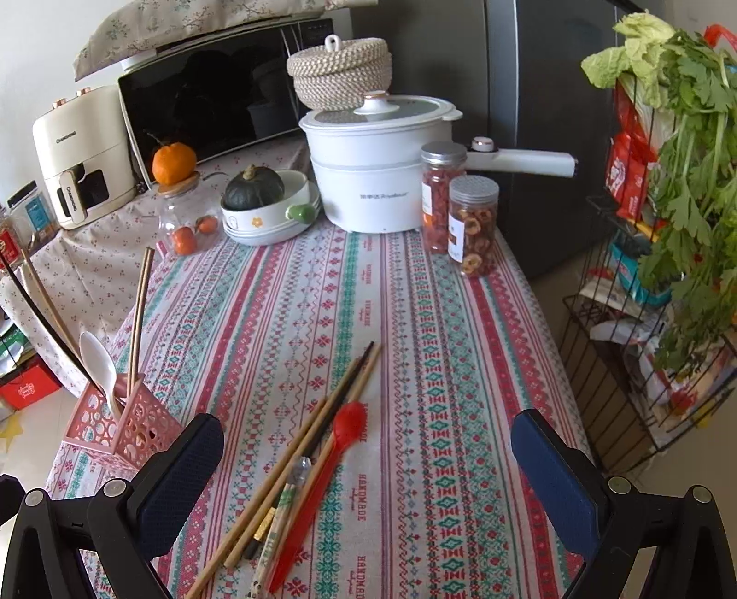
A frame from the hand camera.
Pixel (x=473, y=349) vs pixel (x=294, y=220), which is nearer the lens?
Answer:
pixel (x=473, y=349)
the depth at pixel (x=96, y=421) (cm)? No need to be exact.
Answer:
23
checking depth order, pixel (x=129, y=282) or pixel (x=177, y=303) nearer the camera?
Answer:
pixel (x=177, y=303)
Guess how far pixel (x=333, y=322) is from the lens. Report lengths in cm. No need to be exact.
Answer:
40
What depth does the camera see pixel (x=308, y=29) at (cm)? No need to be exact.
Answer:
51
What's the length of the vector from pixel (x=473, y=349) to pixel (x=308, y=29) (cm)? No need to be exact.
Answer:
68
